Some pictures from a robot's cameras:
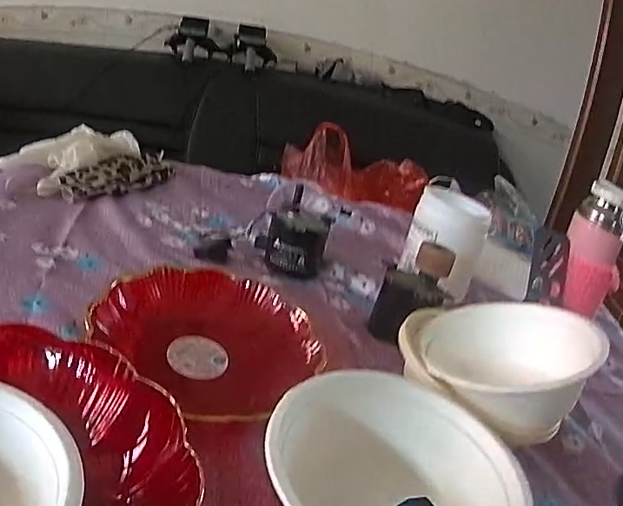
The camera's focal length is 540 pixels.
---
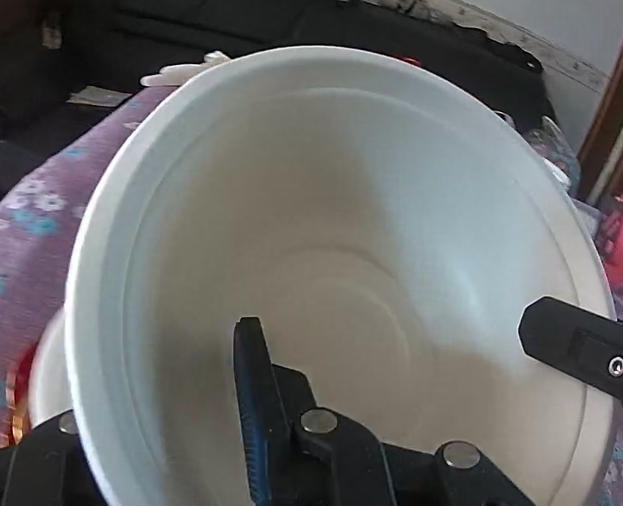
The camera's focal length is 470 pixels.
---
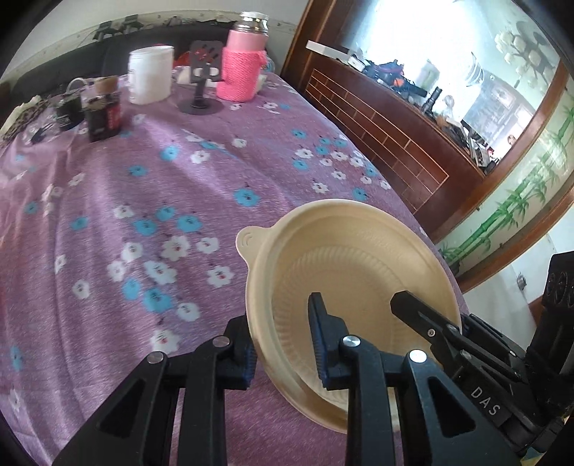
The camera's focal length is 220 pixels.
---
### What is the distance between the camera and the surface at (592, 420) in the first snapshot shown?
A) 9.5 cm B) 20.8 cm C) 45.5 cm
C) 45.5 cm

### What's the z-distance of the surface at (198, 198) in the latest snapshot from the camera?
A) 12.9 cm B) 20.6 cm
B) 20.6 cm

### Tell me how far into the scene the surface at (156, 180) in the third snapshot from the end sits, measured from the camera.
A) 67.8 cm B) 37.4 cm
A) 67.8 cm

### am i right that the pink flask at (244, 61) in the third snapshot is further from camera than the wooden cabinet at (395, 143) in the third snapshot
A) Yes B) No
B) No

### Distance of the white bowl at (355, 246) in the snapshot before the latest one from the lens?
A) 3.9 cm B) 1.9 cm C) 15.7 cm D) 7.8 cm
C) 15.7 cm

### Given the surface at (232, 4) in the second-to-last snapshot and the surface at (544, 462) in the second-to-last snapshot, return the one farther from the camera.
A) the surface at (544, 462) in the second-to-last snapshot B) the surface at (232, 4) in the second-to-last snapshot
B) the surface at (232, 4) in the second-to-last snapshot

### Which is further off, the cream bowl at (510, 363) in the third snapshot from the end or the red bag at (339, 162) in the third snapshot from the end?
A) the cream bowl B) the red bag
B) the red bag

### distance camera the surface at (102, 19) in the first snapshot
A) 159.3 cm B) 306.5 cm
A) 159.3 cm

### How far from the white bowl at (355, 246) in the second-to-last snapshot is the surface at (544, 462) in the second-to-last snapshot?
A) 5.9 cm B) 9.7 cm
B) 9.7 cm

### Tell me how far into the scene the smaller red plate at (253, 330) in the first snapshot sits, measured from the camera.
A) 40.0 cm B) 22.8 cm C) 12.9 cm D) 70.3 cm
A) 40.0 cm

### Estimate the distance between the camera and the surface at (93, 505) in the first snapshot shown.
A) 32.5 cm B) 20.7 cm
B) 20.7 cm

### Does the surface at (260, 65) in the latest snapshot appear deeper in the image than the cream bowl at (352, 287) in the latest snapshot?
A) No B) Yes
B) Yes

